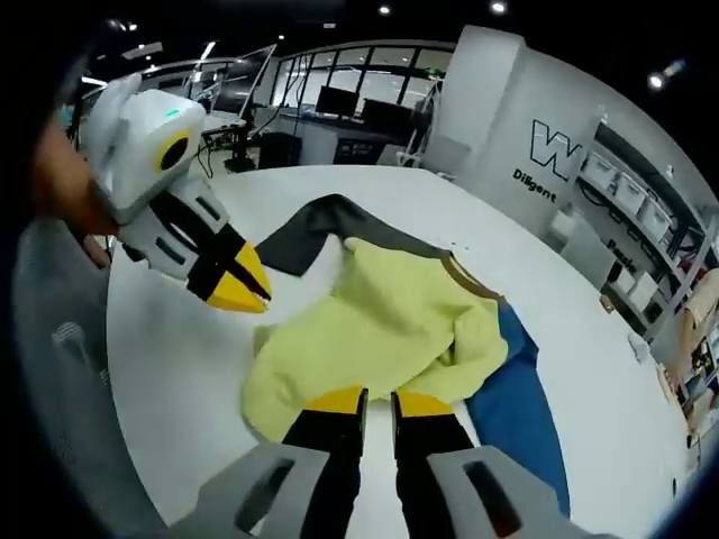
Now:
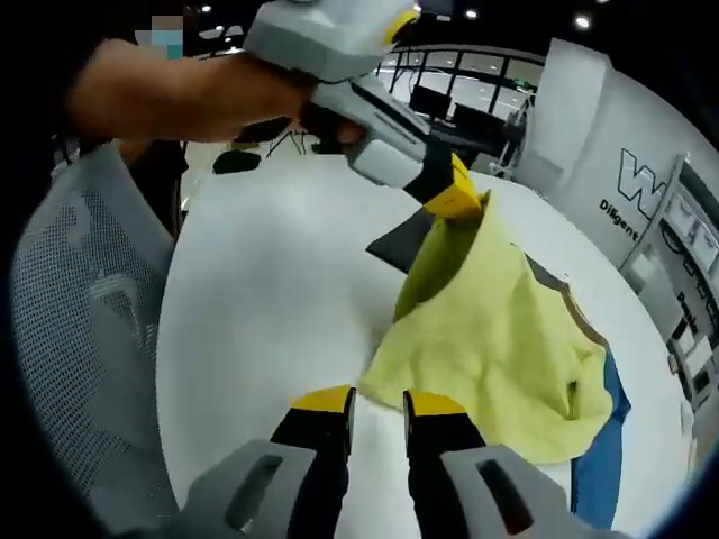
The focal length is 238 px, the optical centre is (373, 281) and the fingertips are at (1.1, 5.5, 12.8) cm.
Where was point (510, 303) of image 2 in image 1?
[386, 280]
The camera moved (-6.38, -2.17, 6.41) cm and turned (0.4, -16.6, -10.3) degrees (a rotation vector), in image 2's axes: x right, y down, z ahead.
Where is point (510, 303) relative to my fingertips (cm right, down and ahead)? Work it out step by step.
Match in image 1: (386, 280)
Lens distortion: too large to triangulate
Depth by eye ~ 21.9 cm
Right of the camera ~ 14.4 cm
Down from the camera ~ 2.3 cm
From the fingertips = (right, down, depth) - fingertips = (14.4, 2.3, 21.9) - (1.1, 5.5, 12.8) = (13.3, -3.2, 9.1) cm
If I closed now, would that point be between the fingertips? no
